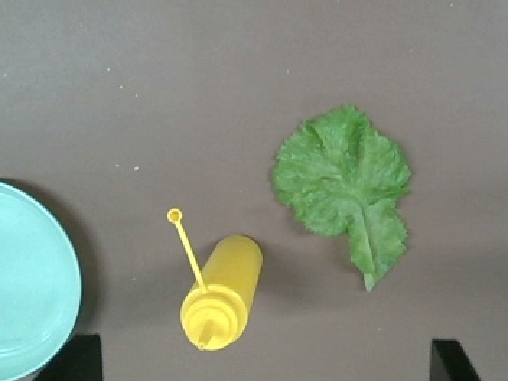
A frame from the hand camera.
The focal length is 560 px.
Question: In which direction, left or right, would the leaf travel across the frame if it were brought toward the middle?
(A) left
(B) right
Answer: (A) left

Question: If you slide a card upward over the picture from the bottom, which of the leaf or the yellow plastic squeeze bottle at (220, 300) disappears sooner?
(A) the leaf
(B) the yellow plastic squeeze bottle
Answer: (B) the yellow plastic squeeze bottle

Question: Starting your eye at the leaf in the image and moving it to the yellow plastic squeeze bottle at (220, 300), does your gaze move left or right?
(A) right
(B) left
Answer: (B) left

